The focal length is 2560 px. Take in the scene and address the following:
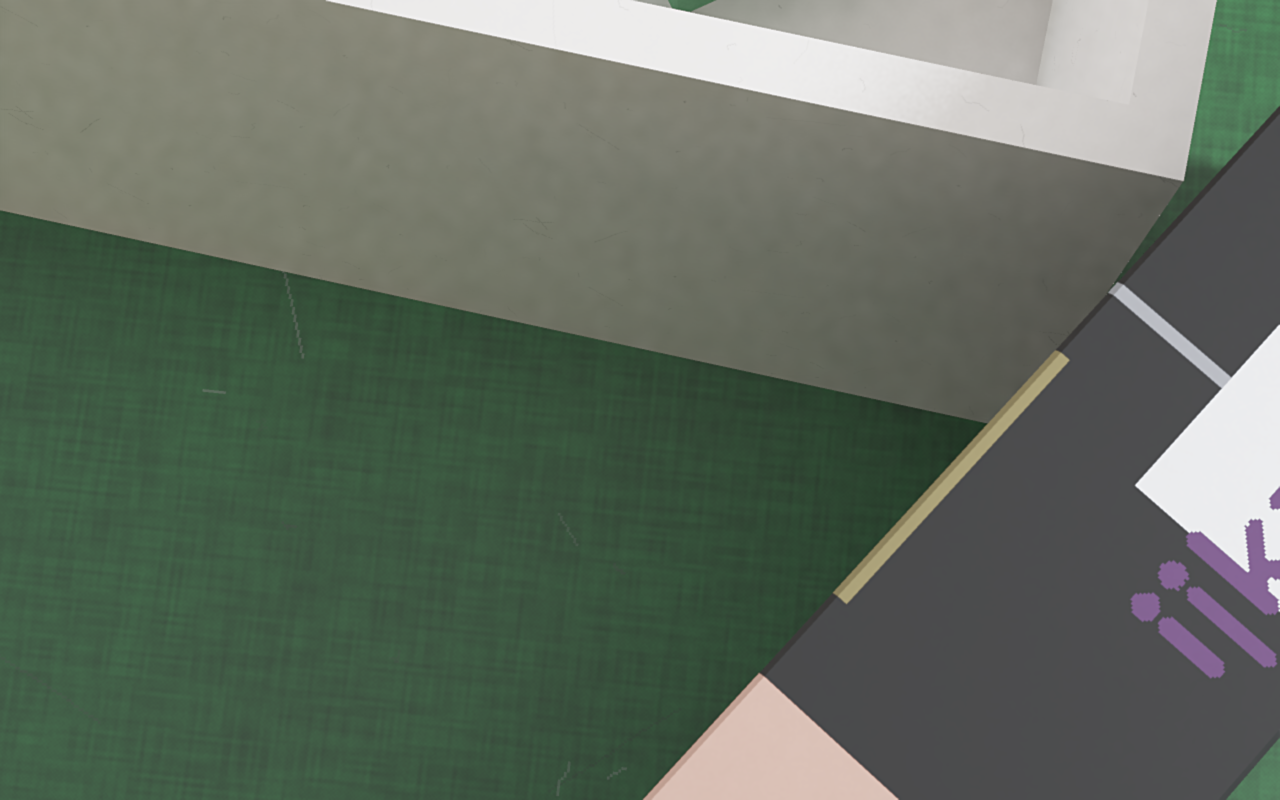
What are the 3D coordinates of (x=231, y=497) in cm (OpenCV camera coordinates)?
(-8.5, 2.0, 53.3)

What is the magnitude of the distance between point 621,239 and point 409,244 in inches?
2.17

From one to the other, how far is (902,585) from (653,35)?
9.7 centimetres

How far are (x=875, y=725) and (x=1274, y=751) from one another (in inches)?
8.83

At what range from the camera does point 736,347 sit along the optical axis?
521 mm

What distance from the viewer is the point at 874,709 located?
1.060 ft

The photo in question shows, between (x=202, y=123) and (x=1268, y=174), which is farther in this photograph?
(x=202, y=123)

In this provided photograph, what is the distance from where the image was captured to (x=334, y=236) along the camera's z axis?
19.94 inches

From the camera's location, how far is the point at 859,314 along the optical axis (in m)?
0.477

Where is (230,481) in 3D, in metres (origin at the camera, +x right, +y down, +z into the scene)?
(-0.085, 0.017, 0.534)

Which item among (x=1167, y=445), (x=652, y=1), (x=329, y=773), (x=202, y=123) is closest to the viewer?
(x=1167, y=445)

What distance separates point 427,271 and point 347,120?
3.50 inches

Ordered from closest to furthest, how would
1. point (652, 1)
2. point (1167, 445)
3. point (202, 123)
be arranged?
point (1167, 445) → point (202, 123) → point (652, 1)

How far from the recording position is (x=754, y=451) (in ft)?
1.756

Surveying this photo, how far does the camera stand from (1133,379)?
1.092ft

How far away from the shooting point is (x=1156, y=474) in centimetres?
33.0

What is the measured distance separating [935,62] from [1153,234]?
0.059 meters

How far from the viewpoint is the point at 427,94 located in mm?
408

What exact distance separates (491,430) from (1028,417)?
8.67 inches

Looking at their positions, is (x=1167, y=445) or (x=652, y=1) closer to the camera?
(x=1167, y=445)

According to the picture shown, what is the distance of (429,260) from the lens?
0.508 m

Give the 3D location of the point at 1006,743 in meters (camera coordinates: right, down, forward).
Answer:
(0.046, 0.043, 0.322)

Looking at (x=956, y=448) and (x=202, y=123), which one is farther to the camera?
(x=956, y=448)
